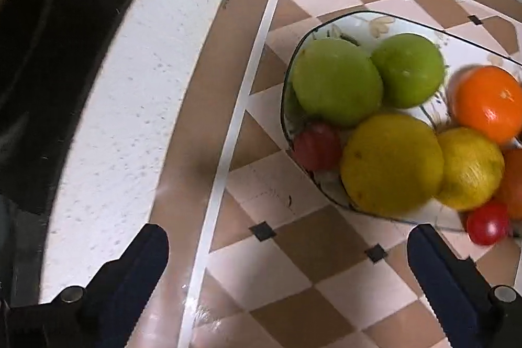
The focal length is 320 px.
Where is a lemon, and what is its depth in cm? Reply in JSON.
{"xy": [392, 161], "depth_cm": 16.2}
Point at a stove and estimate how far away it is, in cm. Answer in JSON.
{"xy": [67, 3], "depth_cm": 25.6}
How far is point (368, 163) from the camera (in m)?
0.167
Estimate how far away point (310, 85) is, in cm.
18.6
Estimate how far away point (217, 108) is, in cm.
23.8
